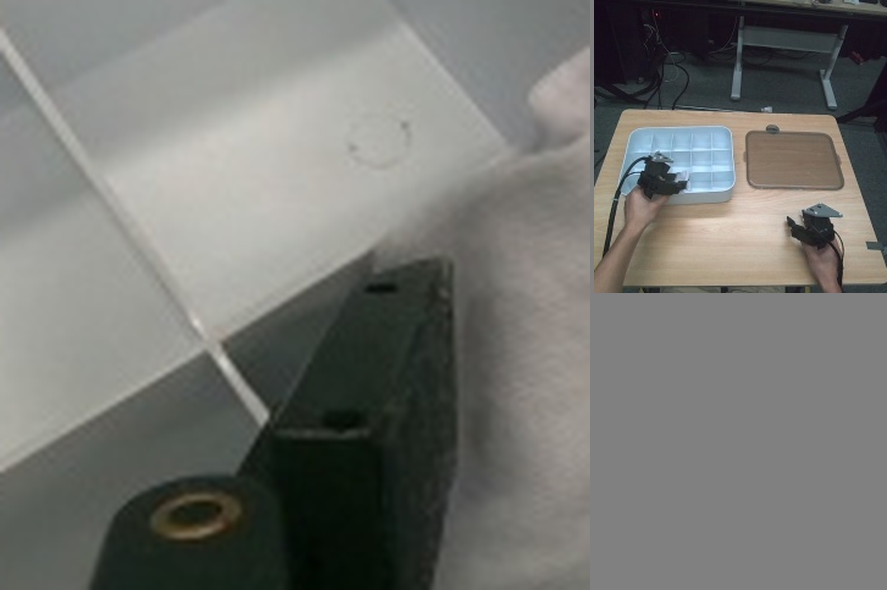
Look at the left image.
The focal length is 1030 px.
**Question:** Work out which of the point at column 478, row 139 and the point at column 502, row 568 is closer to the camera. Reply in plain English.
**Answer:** The point at column 478, row 139 and the point at column 502, row 568 differ in depth, and the closer of them is the point at column 502, row 568.

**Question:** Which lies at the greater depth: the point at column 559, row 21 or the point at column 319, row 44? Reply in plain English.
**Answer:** In this photo, of the point at column 559, row 21 and the point at column 319, row 44, the more distant one is the point at column 319, row 44.

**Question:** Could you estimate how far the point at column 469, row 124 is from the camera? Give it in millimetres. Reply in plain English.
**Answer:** The camera is separated from the point at column 469, row 124 by 254 mm.

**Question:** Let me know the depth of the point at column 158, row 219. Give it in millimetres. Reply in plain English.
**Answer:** From where the picture was taken, the point at column 158, row 219 is about 252 mm away.

